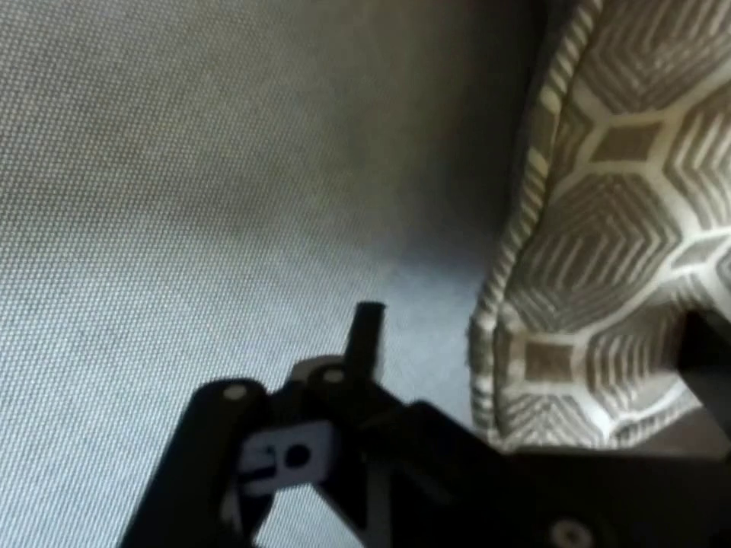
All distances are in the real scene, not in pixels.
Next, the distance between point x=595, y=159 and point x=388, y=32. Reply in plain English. Taking depth into account, point x=595, y=159 and point x=388, y=32 are 3.9 inches apart.
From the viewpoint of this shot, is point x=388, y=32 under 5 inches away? No.
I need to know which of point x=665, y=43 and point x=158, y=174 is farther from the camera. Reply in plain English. Of point x=665, y=43 and point x=158, y=174, the one farther from the camera is point x=158, y=174.
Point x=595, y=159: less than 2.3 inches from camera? No.
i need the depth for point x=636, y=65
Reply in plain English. Along the camera's viewing axis, point x=636, y=65 is 4.9 inches out.
